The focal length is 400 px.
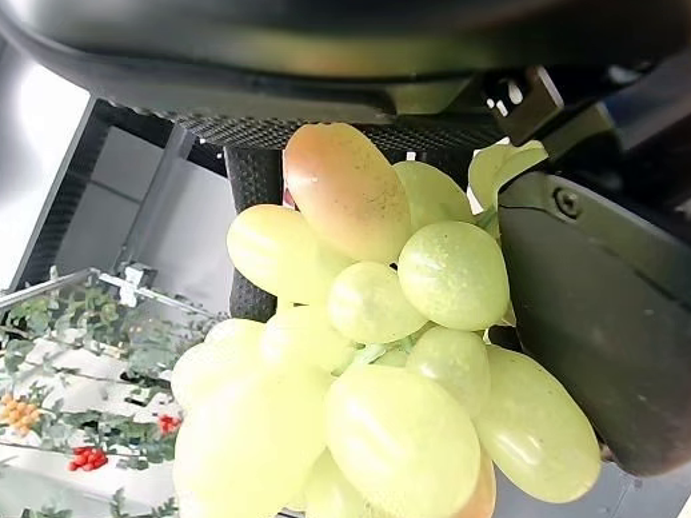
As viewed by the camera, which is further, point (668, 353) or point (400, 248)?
point (400, 248)

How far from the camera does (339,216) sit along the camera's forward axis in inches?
3.24

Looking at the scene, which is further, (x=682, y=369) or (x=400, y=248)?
(x=400, y=248)

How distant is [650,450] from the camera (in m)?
0.076

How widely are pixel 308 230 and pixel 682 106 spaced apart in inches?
2.63

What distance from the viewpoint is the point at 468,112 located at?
0.067m

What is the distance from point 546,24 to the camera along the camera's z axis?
0.048 m

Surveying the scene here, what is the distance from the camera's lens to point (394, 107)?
0.061m

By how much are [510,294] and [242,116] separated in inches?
2.43

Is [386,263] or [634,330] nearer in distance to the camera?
[634,330]

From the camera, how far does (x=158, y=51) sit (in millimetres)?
53

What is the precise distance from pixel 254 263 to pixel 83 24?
0.182ft

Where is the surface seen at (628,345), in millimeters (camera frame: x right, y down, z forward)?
(45, 14, 66)

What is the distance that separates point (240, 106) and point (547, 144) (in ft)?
0.151

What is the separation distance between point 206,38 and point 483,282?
0.060m

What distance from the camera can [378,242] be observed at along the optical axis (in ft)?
0.283

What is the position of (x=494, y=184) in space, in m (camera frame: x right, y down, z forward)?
(0.035, -0.017, 0.096)

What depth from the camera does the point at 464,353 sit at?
7.9cm

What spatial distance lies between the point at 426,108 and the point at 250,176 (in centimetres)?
5.7

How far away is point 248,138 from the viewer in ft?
0.283

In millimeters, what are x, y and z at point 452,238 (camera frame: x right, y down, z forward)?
(21, -4, 79)
